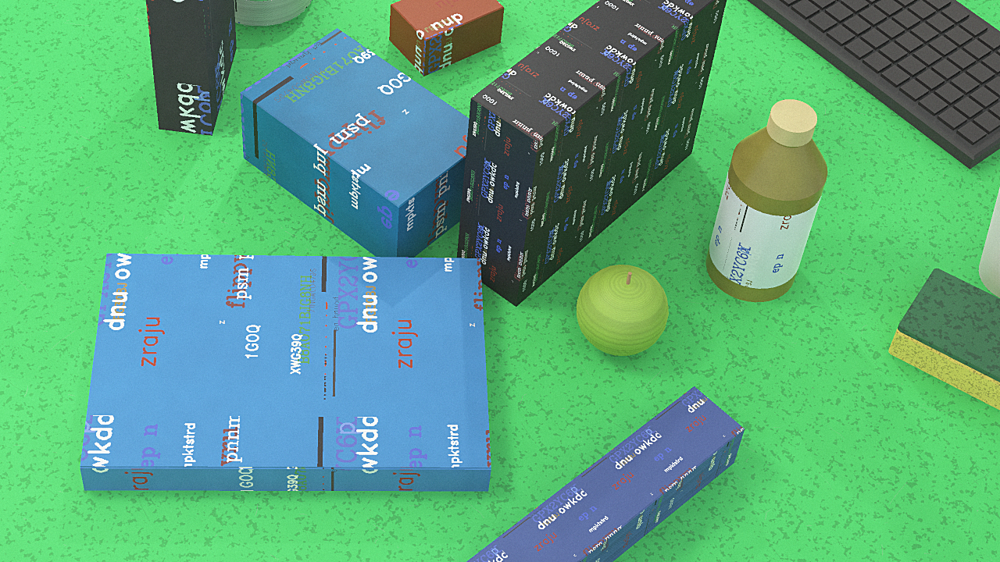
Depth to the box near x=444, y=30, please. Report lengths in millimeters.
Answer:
1322 mm
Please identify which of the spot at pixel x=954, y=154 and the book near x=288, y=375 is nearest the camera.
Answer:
the book near x=288, y=375
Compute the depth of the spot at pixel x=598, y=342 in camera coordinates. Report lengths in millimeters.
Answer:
1160 mm
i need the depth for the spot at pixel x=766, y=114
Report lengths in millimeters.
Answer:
1345 mm
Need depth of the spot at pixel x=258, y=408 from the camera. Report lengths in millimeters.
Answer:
1105 mm
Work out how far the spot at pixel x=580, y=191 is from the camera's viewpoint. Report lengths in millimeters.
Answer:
1180 mm
